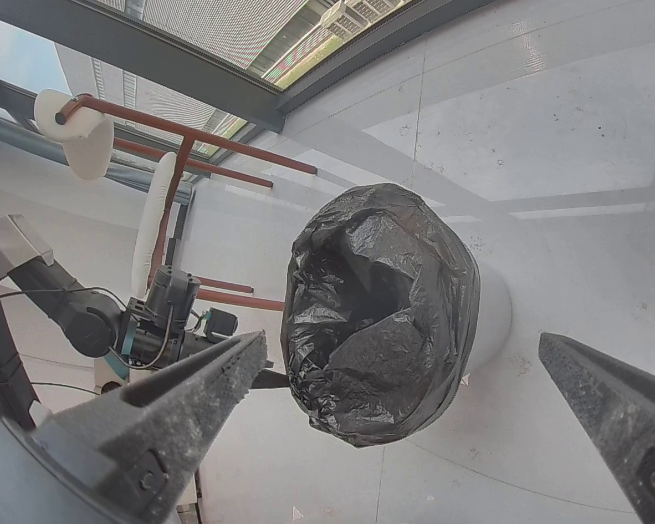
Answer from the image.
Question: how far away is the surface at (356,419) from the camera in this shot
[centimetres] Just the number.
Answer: 27.5

